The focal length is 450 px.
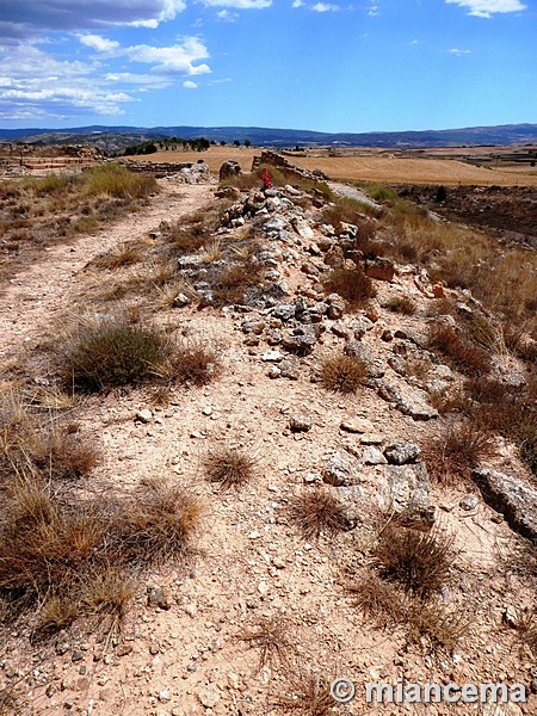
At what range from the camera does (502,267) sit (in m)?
11.8

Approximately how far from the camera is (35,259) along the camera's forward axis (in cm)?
916

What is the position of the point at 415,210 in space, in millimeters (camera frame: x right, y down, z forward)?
(6855, -6855, 20922)

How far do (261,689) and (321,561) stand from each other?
0.86 meters

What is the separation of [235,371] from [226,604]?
2.53 m

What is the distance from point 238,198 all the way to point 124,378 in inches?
385

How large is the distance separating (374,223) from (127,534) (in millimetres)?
10565

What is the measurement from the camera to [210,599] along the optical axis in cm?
271

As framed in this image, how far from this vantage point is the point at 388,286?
7492 millimetres

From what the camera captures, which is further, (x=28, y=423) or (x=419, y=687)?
(x=28, y=423)

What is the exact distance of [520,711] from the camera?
2.40m

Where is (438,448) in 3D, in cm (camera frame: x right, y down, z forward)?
(154, 81, 407)

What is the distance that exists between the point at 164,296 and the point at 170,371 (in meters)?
2.04

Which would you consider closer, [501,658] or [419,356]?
[501,658]

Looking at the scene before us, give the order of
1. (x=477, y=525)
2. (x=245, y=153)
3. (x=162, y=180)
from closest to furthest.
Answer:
(x=477, y=525), (x=162, y=180), (x=245, y=153)

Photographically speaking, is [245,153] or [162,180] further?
[245,153]

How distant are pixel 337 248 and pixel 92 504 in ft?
21.4

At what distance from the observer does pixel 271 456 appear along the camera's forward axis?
380 centimetres

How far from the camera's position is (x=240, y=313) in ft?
19.6

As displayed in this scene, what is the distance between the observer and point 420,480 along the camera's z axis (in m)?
3.70

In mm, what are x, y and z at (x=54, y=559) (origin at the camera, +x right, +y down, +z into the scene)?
(-1270, 1192, 2666)

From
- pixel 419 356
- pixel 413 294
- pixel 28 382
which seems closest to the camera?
pixel 28 382

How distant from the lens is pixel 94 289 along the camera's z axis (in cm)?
736
